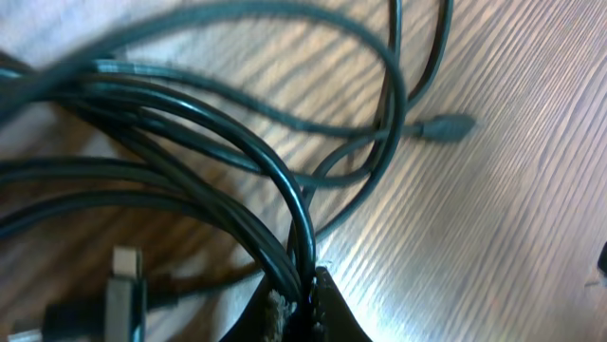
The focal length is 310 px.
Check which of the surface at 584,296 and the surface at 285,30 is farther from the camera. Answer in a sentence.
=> That's the surface at 584,296.
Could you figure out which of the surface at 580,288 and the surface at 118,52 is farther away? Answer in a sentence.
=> That would be the surface at 580,288.
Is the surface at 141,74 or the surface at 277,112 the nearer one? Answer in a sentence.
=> It looks like the surface at 141,74 is nearer.
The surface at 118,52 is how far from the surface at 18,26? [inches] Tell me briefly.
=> Around 1.0 in.
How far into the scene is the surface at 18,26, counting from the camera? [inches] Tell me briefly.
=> Roughly 3.4 in.
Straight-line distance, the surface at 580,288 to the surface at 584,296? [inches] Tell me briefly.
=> Somewhere around 0.4 in.
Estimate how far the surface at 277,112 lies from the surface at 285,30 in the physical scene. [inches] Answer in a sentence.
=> That's roughly 1.3 in.
